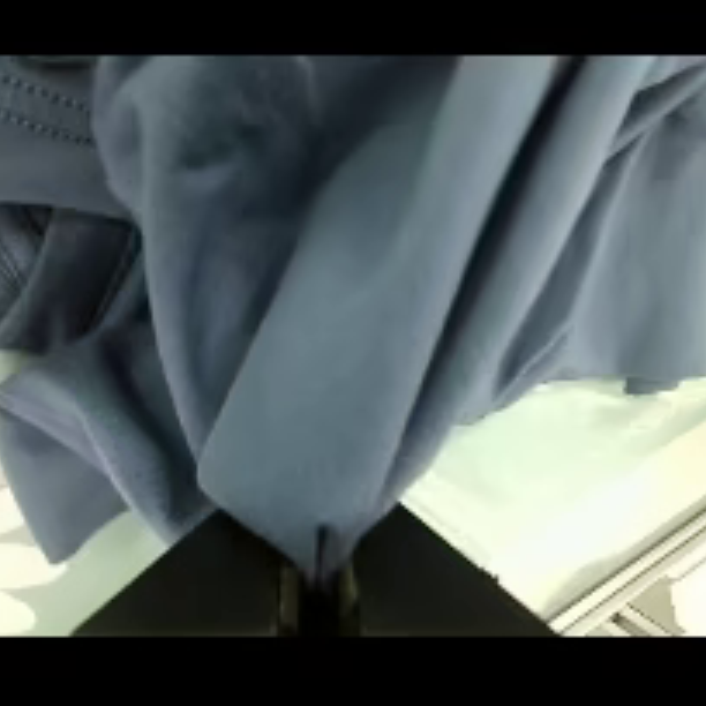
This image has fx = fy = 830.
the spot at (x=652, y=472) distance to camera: 15.7 in
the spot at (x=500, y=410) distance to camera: 12.8 in
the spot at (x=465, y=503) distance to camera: 13.2 in
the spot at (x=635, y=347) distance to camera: 13.3 in
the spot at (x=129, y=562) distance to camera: 10.1 in
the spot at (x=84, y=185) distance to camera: 7.3 in
